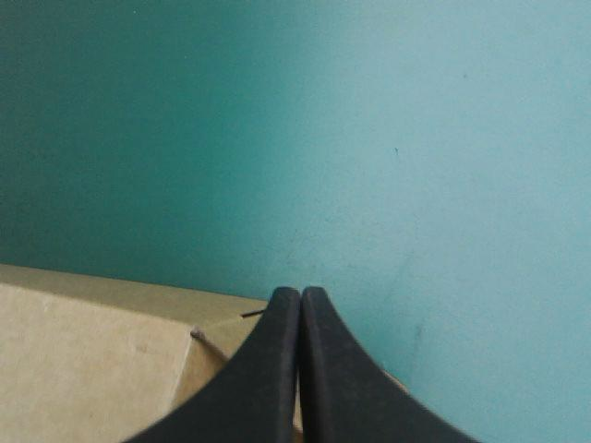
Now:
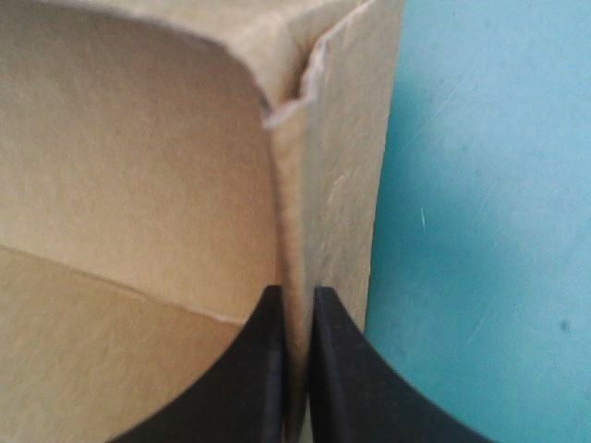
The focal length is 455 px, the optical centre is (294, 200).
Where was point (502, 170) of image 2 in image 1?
[329, 279]
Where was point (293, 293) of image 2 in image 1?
moved
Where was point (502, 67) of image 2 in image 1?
[321, 224]
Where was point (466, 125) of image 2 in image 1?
[307, 256]
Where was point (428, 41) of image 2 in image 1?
[282, 213]
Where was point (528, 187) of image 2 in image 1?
[343, 287]
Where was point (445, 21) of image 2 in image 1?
[289, 202]
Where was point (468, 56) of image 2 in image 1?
[303, 220]
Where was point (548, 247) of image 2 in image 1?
[358, 320]
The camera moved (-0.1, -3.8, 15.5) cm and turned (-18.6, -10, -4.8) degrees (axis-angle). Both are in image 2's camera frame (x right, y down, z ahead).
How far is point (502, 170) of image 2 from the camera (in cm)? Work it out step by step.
In image 1: (329, 279)
Lens distortion: small
With the camera's turn undone = (329, 279) rotated by (18.6, 10, 4.8) degrees = (410, 136)
Disparity in x = 410 - 502 = -92 px
Pixels from centre = 410 - 294 = 116 px
Depth = (focal length * move right - pixels from centre * move ahead) / disparity = (455 * (-0.1) - 116 * 15.5) / (-92) = (-45.5 - 1798) / (-92) = -1843.5 / (-92) = 20.0 cm
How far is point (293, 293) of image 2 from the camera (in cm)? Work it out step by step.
In image 1: it moved, so can't triangulate
Depth ≈ 9.7 cm
